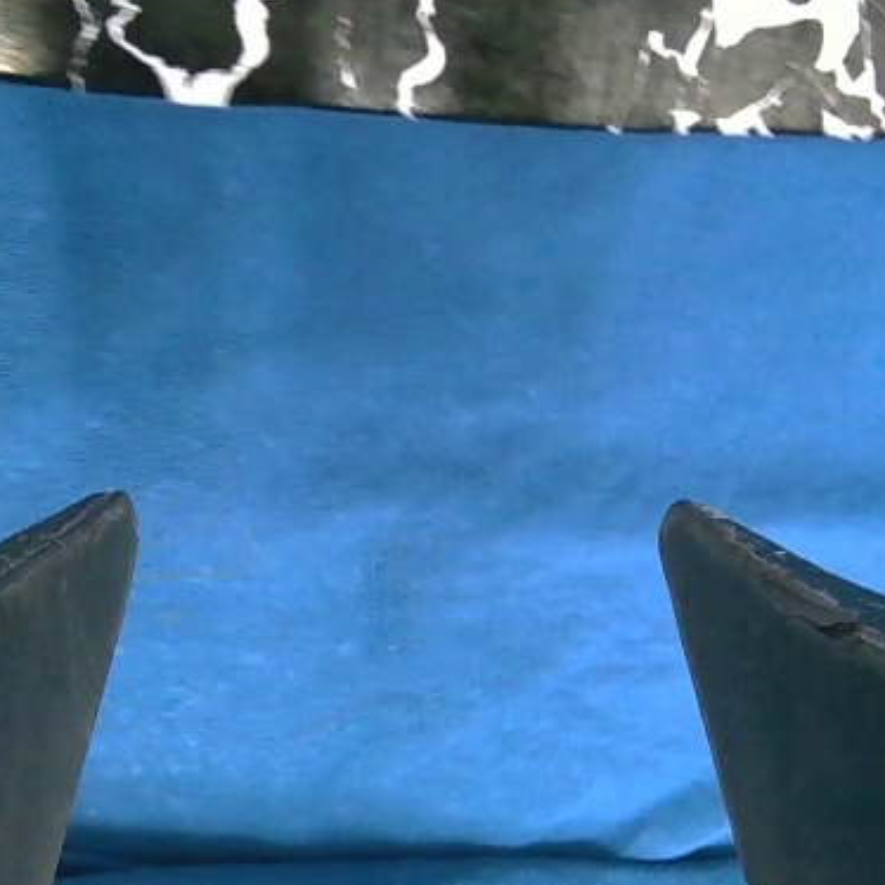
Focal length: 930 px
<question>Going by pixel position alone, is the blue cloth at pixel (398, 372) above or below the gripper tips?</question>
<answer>above</answer>
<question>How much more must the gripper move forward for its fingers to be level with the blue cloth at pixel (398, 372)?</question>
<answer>3.8 cm</answer>
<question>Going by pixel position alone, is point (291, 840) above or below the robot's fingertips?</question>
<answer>below</answer>
